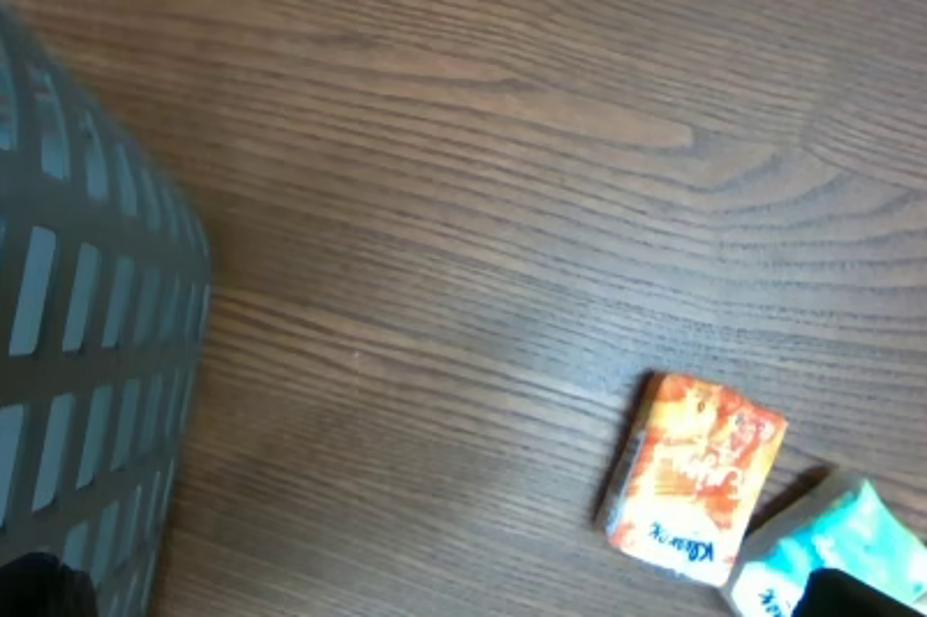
narrower than 100 mm, the orange pack? Return a boolean.
True
